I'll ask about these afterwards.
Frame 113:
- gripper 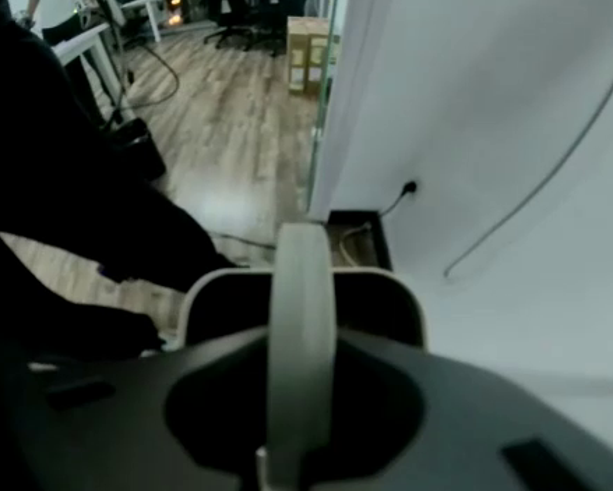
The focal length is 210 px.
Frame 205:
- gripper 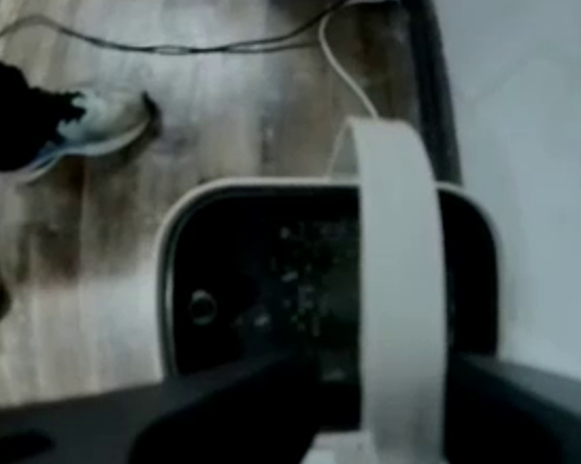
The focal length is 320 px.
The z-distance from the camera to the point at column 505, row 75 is 21.1 cm.
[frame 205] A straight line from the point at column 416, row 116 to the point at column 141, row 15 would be 49.6 cm long.
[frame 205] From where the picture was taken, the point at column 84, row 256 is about 46.4 cm away.
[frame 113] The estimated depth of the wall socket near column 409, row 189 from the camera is 57.1 cm.
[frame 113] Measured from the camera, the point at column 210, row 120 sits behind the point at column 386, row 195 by 40.9 cm.
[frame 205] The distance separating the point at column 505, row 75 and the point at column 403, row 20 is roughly 30.5 cm.
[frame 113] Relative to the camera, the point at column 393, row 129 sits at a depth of 46.0 cm.
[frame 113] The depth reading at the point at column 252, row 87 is 131.8 cm.
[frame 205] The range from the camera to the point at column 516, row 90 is 20.0 cm.
